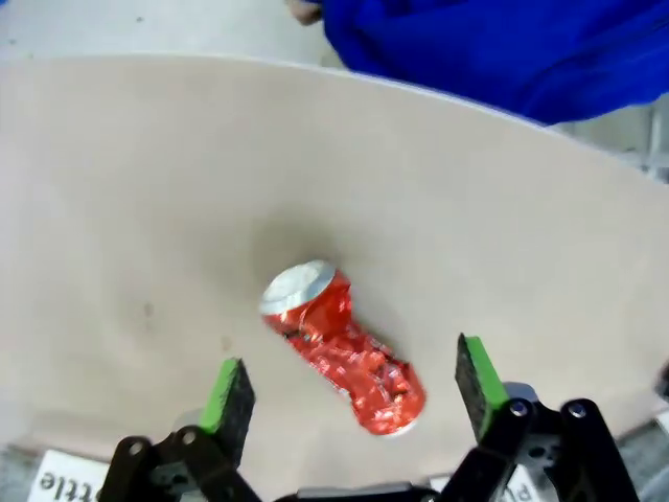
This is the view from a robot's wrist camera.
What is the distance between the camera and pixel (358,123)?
Its depth is about 228 mm.

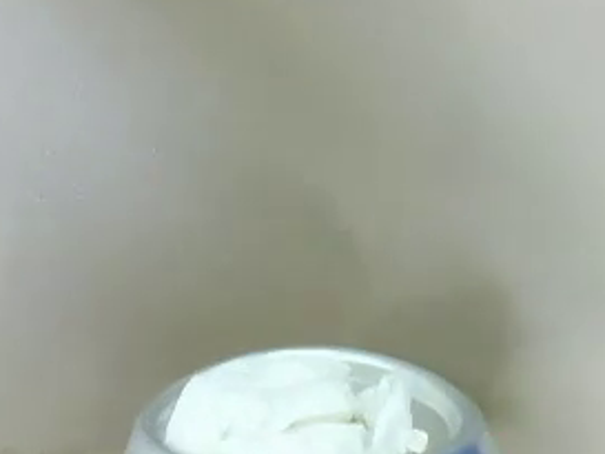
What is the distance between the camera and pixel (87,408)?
Its depth is about 140 mm.

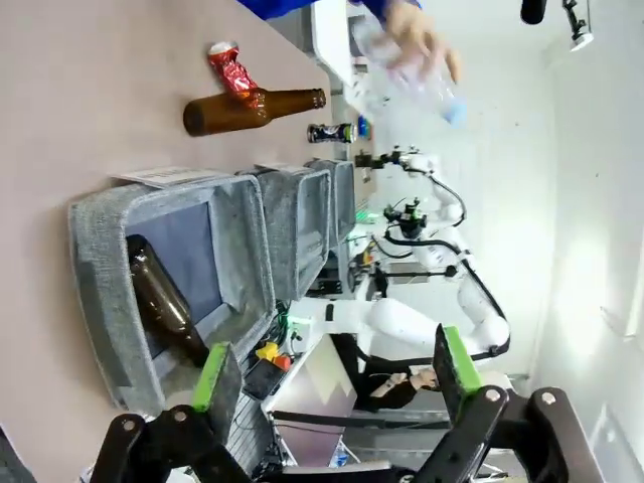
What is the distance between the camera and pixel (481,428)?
Its depth is about 82 mm.

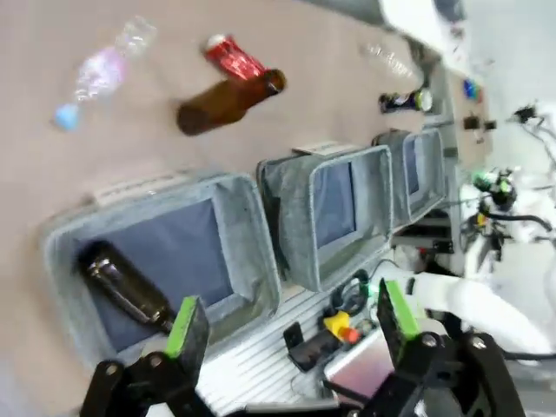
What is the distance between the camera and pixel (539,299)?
Its depth is about 2591 mm.

